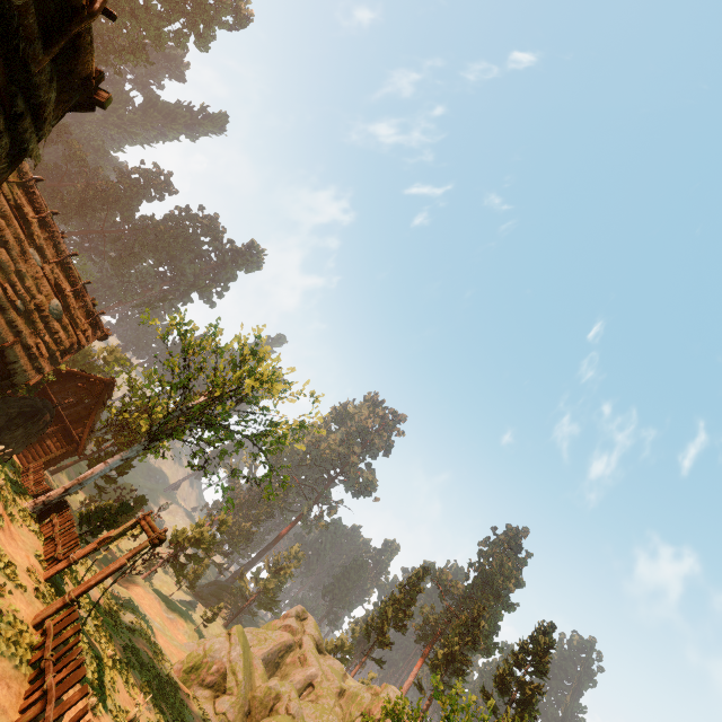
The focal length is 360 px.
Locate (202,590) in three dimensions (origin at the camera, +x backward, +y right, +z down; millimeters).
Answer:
(-66062, -29006, 42012)

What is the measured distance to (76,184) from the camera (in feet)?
211

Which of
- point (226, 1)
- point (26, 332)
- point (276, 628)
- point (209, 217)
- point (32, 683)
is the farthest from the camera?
point (209, 217)

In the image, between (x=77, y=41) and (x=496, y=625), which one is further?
(x=496, y=625)

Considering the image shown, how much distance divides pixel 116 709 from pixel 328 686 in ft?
104

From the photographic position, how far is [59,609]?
1057 cm

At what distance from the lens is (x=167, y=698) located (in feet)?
66.6

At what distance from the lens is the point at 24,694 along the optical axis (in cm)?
834

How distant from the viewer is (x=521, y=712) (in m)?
34.8

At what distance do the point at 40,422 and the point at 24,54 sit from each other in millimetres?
21154

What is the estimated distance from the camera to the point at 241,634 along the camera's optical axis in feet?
101

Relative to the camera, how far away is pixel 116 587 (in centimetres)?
3300

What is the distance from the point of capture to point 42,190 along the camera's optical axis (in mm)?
58594

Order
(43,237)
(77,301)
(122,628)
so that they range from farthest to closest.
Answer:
(122,628), (77,301), (43,237)

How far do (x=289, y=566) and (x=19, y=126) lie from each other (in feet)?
232

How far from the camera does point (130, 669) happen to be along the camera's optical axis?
55.8 ft

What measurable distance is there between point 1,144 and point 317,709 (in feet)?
149

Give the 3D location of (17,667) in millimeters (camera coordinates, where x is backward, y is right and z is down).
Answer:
(-8680, -8259, 7364)

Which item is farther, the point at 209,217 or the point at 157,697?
the point at 209,217

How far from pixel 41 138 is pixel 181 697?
32.7m

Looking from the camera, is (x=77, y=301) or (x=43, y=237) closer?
(x=43, y=237)

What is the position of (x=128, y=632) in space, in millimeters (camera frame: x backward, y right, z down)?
(-24719, -15951, 18578)

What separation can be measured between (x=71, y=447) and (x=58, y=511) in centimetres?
1355
